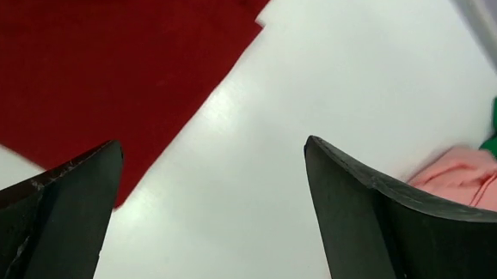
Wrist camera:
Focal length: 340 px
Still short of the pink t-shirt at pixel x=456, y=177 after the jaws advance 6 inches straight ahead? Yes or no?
no
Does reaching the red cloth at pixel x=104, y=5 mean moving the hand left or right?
I'd say left.
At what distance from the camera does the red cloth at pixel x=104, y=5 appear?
It's roughly 10.5 inches from the lens.
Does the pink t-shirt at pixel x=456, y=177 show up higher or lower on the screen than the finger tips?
In the photo, the pink t-shirt at pixel x=456, y=177 appears lower than the finger tips.
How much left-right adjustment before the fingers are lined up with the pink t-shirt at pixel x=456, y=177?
Approximately 10.9 inches right.
